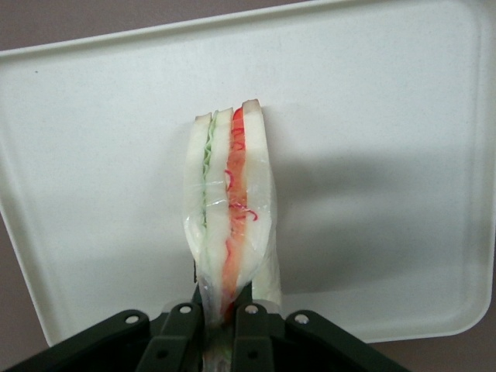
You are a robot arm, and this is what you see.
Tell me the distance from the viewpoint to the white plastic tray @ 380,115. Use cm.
21.7 cm

